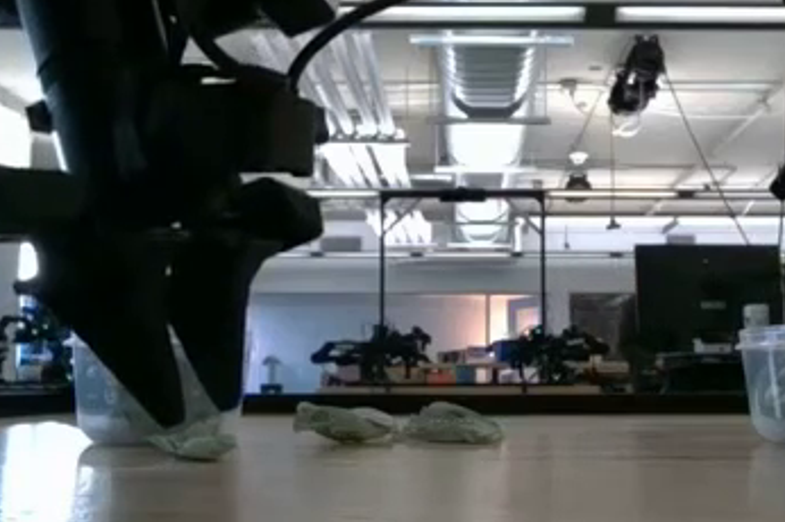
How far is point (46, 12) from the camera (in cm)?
30.2
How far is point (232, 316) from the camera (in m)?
0.336
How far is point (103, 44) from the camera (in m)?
0.301
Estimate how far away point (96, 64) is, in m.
0.299
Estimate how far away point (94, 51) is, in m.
0.300
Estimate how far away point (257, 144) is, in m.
0.279
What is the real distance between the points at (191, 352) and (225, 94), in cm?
12.4
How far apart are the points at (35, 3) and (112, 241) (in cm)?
11.8
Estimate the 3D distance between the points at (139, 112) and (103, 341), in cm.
9.2
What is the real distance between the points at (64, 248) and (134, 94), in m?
0.067
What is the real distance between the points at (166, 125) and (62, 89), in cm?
5.4
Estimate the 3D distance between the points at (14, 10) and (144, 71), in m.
0.097
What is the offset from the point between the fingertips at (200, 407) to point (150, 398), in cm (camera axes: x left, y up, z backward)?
1.4, 0.6, 1.7
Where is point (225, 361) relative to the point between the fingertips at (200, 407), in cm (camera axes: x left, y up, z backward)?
-0.6, 1.8, -1.3
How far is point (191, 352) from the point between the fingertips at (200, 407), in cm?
3.2
